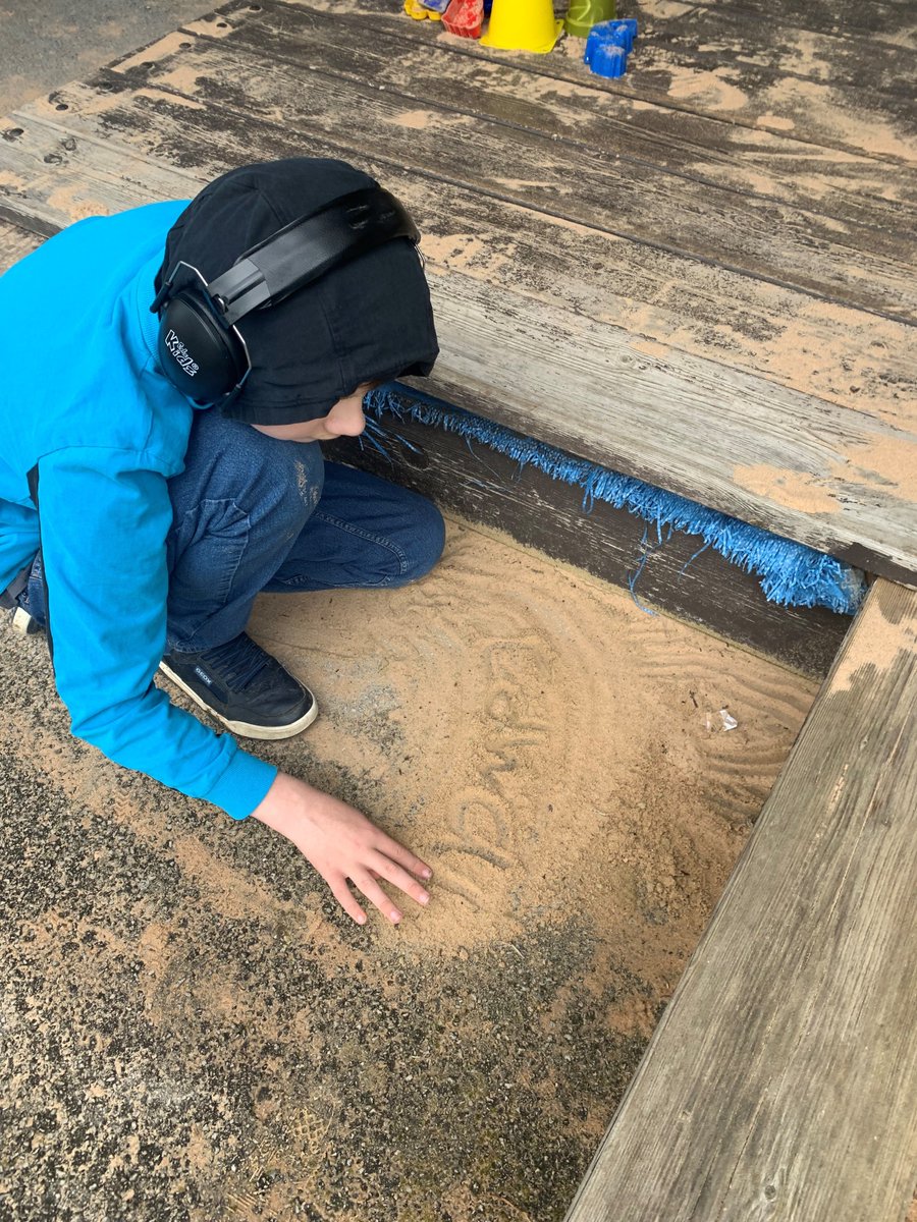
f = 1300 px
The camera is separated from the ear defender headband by 3 feet.
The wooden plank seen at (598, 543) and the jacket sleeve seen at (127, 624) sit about 2 feet from each other.
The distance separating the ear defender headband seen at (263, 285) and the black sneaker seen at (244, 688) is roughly 2 feet.
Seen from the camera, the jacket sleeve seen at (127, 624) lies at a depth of 4 feet.
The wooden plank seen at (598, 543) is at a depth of 6 feet.
